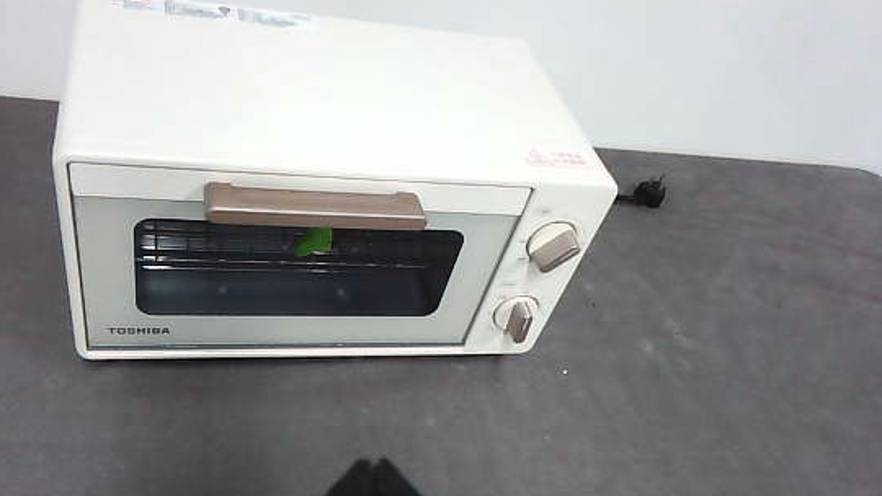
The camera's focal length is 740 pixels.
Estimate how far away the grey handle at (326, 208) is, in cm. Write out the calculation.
Actual size: about 13.2 cm
Edges: (205, 202), (424, 214)
Size in the image = sqrt((424 - 205)^2 + (214 - 202)^2) = 219 px
Depth = focal length * actual size / size in the image = 740 * 13.2 / 219 = 44.6 cm
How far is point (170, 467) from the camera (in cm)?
52.3
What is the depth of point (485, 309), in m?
0.58
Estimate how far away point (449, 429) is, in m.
0.60
